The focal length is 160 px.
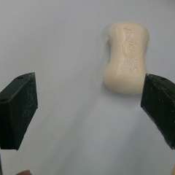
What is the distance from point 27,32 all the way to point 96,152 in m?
0.180

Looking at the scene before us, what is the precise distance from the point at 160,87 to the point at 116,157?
0.111m

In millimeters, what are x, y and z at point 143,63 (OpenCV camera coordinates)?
(62, -27, 180)

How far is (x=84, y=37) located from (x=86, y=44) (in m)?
0.012

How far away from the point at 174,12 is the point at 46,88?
221 mm

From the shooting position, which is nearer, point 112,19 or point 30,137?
point 30,137

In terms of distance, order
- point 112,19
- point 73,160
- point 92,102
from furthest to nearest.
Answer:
1. point 112,19
2. point 92,102
3. point 73,160

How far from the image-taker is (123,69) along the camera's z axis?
17.2 cm

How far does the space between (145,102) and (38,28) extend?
18.3 cm

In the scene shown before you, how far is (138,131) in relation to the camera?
0.597 feet

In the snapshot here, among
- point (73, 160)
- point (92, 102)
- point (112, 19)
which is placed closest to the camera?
point (73, 160)

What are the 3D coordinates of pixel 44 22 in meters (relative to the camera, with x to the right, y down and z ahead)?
(-0.062, -0.094, 0.225)

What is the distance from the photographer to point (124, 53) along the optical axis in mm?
179

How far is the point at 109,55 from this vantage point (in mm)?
213

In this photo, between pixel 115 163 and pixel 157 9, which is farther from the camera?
pixel 157 9

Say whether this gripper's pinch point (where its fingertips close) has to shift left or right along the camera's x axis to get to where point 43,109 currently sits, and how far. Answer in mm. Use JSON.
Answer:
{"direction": "left", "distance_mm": 51}

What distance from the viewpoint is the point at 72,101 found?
190 mm

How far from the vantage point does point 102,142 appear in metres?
0.176

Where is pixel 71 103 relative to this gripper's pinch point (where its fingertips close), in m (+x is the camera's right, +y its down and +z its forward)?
(-0.019, 0.024, 0.081)

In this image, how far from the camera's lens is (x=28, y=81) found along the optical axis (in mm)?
92

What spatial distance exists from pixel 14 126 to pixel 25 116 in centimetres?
1.3

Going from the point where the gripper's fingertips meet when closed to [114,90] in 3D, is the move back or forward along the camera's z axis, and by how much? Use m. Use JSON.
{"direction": "forward", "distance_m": 0.069}

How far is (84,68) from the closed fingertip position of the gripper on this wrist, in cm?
9.9

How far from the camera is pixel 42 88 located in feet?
0.633

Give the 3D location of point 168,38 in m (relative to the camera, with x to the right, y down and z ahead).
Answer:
(0.113, -0.069, 0.227)

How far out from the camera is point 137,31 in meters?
0.192
